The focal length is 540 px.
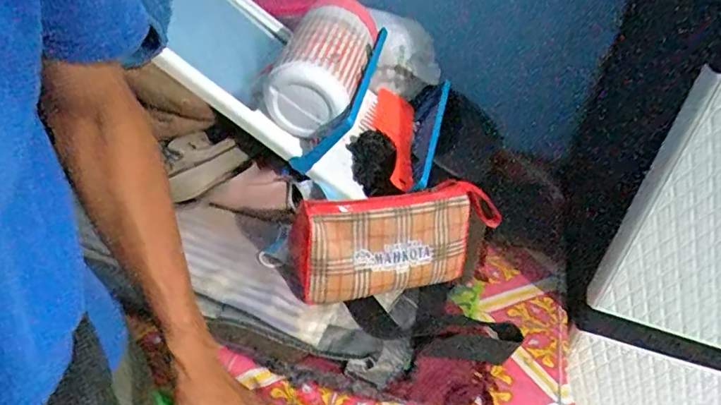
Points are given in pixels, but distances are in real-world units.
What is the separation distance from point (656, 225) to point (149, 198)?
50.2 cm

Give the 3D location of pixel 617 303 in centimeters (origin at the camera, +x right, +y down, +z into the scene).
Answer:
(30.1, 11.8, 63.3)

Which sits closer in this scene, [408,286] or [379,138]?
[408,286]

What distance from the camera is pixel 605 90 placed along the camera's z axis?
54.6 centimetres

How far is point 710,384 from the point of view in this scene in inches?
26.16

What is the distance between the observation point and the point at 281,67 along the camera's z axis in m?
0.602

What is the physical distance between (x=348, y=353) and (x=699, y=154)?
40.9 cm

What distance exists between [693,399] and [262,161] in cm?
63.0

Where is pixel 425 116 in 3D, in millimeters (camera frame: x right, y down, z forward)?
(101, -133, 839)

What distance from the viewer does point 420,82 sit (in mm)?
856

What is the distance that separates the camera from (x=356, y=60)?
0.647m

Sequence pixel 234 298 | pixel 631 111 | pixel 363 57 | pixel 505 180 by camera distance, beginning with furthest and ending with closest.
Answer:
pixel 505 180, pixel 363 57, pixel 234 298, pixel 631 111

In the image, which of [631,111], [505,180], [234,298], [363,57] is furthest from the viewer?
[505,180]

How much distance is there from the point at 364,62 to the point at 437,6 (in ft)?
0.538

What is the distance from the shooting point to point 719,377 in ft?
2.145

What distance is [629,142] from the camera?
0.561 metres

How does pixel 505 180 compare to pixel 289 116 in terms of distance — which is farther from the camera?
pixel 505 180

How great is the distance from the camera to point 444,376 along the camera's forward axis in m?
0.580

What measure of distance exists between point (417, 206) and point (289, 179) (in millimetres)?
182

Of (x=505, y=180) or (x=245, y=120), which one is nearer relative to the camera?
(x=245, y=120)

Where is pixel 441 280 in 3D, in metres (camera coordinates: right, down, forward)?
(0.095, 0.090, 0.628)

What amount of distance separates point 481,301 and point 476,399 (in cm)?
13.8

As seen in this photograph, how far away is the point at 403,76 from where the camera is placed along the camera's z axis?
0.858 meters
